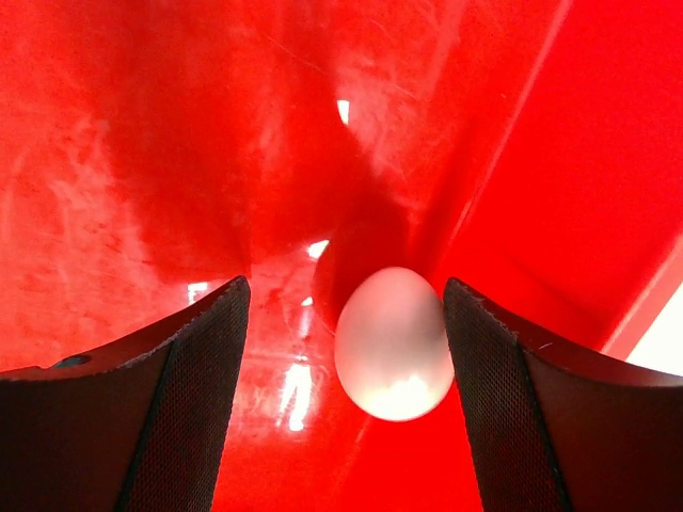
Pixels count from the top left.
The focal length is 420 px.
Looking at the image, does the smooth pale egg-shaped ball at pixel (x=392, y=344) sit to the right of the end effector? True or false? true
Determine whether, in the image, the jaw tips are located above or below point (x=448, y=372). above
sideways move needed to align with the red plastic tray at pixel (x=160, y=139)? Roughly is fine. left 6 cm
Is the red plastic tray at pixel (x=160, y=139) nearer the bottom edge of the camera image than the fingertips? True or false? false
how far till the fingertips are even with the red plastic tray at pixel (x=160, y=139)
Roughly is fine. 3 cm
